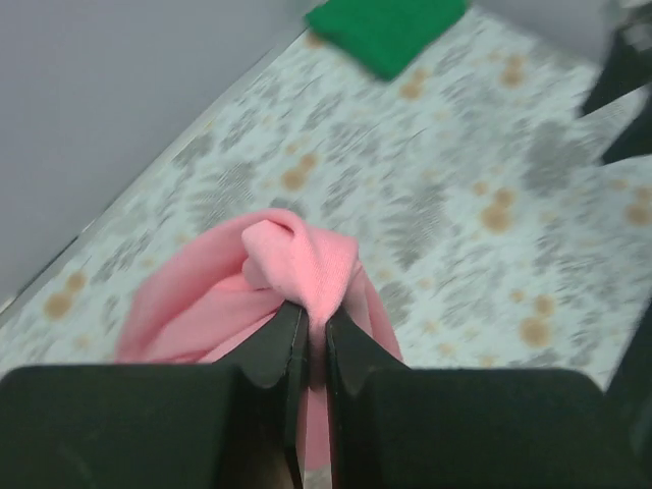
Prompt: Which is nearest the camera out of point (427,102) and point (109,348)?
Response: point (109,348)

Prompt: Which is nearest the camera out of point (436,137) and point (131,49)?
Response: point (131,49)

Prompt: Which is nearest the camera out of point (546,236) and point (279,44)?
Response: point (546,236)

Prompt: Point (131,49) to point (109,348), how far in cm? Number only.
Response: 39.9

